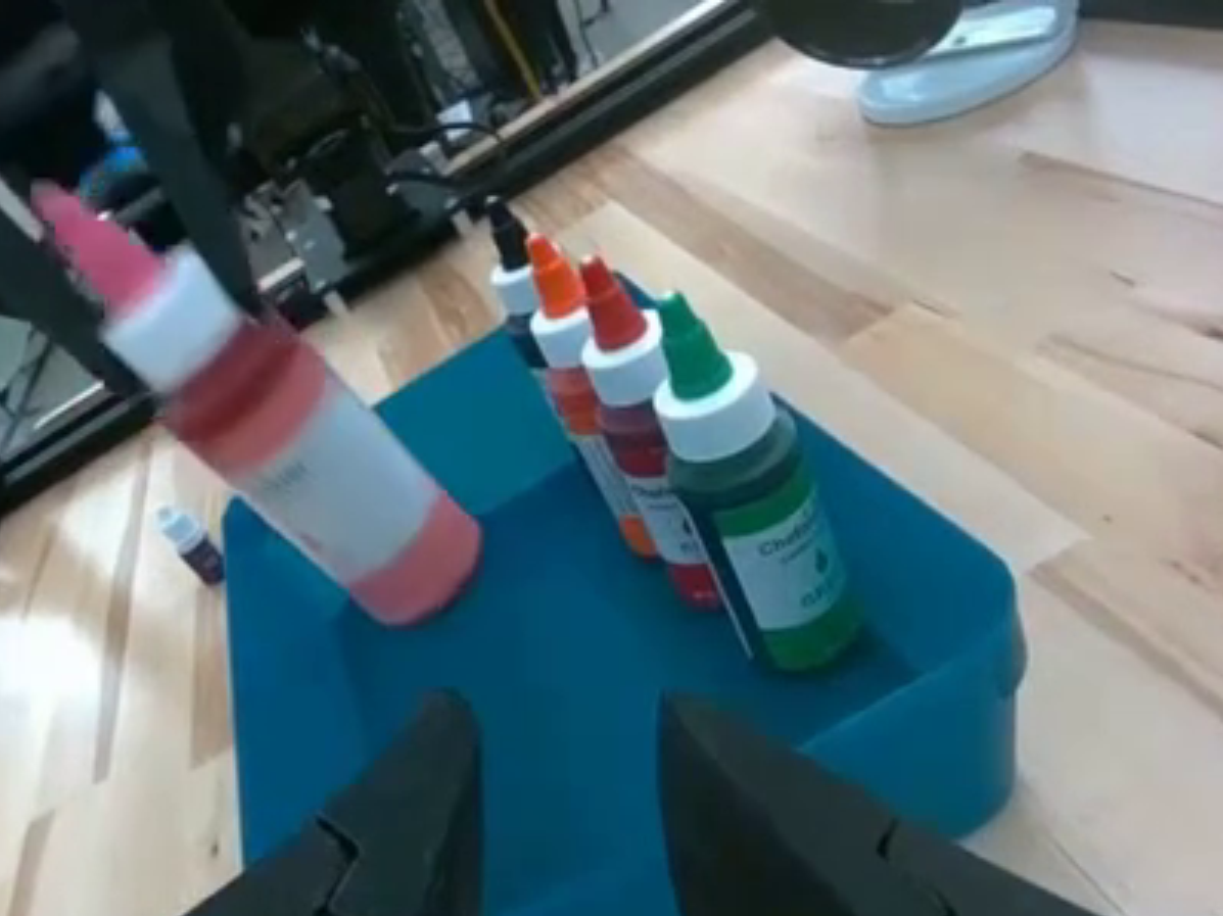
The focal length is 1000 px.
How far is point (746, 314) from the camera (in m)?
0.454
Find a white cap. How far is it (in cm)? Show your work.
Position in the image: (712, 427)
Edge pixels: (667, 434), (764, 388)
Size in pixels = sqrt((764 - 667)**2 + (434 - 388)**2) = 107 px
Physical size ~ 2.5 cm
Depth = focal length * physical size / size in pixels = 1000 * 2.5 / 107 = 23.4 cm
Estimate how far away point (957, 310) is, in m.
0.384
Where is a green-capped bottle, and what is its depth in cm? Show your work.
Position in the image: (740, 479)
Edge pixels: (684, 502), (802, 460)
Size in pixels = sqrt((802 - 684)**2 + (502 - 460)**2) = 125 px
Physical size ~ 3.1 cm
Depth = focal length * physical size / size in pixels = 1000 * 3.1 / 125 = 24.8 cm
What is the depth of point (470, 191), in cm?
72.1
